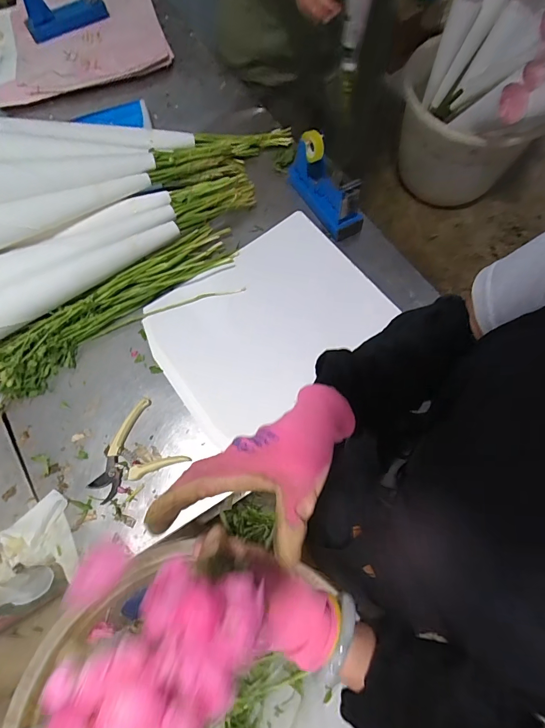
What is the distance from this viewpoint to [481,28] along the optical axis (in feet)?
4.957

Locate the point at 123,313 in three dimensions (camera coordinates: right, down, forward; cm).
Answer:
(-28.5, -9.7, 73.8)

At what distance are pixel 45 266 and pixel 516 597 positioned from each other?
2.709ft

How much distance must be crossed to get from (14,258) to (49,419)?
30.7 centimetres

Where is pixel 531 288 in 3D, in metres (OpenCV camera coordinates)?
(0.198, -0.058, 0.295)

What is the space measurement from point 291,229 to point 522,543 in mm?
694

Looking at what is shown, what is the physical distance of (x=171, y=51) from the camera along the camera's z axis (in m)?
1.073

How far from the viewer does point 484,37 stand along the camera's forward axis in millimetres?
1542

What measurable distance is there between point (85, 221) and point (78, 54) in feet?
2.150

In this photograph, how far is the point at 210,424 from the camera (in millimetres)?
679

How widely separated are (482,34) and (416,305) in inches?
60.38

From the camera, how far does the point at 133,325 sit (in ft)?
2.422

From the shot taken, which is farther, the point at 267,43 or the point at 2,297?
the point at 267,43

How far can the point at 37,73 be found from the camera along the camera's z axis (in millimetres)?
1014

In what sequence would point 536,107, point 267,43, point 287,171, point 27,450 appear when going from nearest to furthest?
point 27,450, point 287,171, point 267,43, point 536,107

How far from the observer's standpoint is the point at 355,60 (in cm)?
90.9

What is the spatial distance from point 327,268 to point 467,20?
4.789ft

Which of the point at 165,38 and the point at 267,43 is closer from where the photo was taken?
the point at 267,43

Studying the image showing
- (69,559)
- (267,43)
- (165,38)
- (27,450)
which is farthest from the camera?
(165,38)

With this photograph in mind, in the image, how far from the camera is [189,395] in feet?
2.278

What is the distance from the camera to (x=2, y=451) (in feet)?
2.214

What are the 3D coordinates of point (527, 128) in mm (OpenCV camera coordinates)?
(874, -805, 1322)
